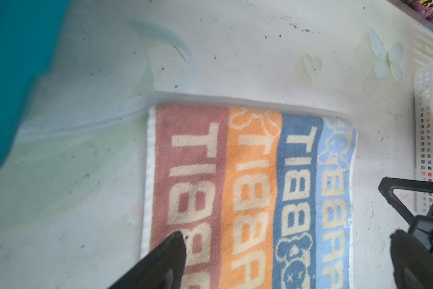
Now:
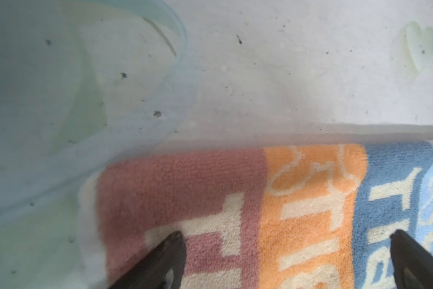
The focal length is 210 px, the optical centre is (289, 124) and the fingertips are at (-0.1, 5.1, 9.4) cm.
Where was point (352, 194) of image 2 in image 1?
[277, 137]
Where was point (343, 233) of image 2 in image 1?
[271, 157]
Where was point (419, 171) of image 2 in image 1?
[316, 131]
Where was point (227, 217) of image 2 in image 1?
[211, 138]
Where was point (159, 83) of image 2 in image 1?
[177, 73]
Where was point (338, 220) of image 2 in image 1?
[268, 150]
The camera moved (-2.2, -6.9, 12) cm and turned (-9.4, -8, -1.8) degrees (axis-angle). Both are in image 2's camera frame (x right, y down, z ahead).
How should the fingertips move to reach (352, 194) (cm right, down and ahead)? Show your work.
Same point in image 1: (277, 137)
Lens distortion: small
Without the rotation = (277, 137) rotated by (9.4, 8, 1.8) degrees = (307, 102)
Disparity in y = 102 - 194 = -92 px
Pixels from centre = 102 - 124 = -22 px
Depth = (focal length * move down - pixels from centre * move ahead) / disparity = (210 * (-6.9) - (-22) * 12) / (-92) = (-1449 - (-264)) / (-92) = -1185 / (-92) = 12.9 cm
Right of the camera: about 3.9 cm
Down from the camera: about 4.0 cm
Offset = (right, down, depth) - fingertips = (3.9, 4.0, 12.9) - (-0.1, 5.1, 9.4) = (4.0, -1.1, 3.5) cm
Would the fingertips close on that exact spot? no
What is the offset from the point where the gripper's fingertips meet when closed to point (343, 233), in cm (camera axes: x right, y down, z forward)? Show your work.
Same point in image 1: (271, 157)
Lens distortion: small
Without the rotation = (271, 157) rotated by (9.4, 8, 1.8) degrees = (300, 122)
Disparity in y = 122 - 233 = -111 px
Pixels from centre = 122 - 124 = -2 px
Depth = (focal length * move down - pixels from centre * move ahead) / disparity = (210 * (-6.9) - (-2) * 12) / (-111) = (-1449 - (-24)) / (-111) = -1425 / (-111) = 12.8 cm
Right of the camera: about 3.4 cm
Down from the camera: about 6.3 cm
Offset = (right, down, depth) - fingertips = (3.4, 6.3, 12.8) - (-0.1, 5.1, 9.4) = (3.5, 1.2, 3.4) cm
Would the fingertips close on that exact spot? no
